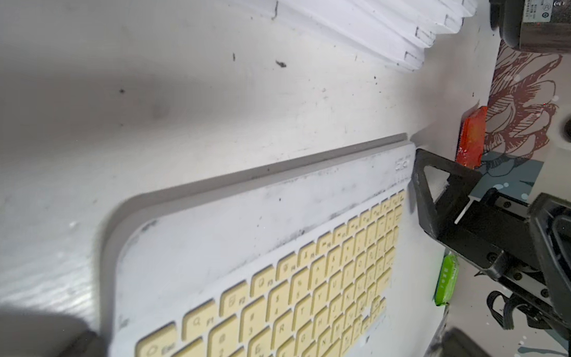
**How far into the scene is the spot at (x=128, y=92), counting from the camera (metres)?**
Approximately 0.085 metres

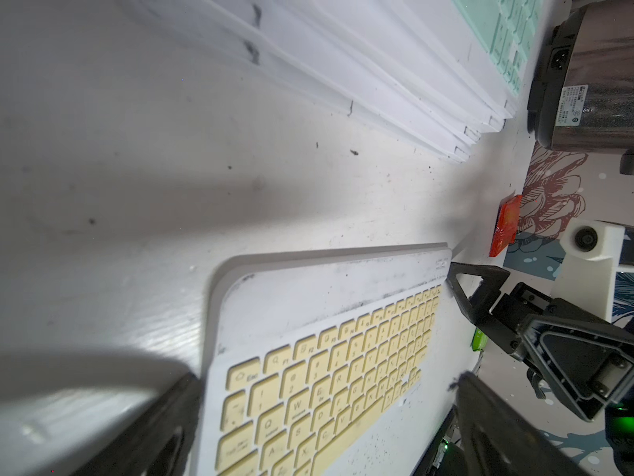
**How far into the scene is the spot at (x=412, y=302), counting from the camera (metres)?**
Approximately 0.219 metres

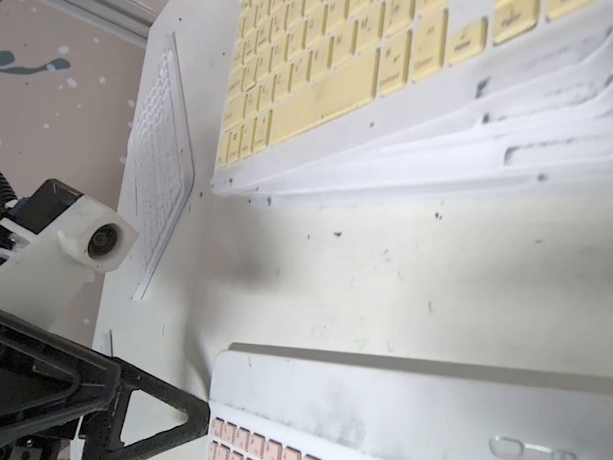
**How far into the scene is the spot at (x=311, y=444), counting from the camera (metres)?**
Approximately 0.185 metres

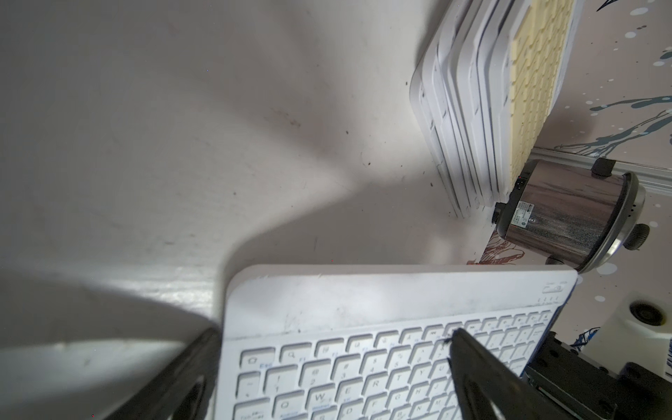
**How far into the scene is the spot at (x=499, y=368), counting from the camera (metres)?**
Approximately 0.073 metres

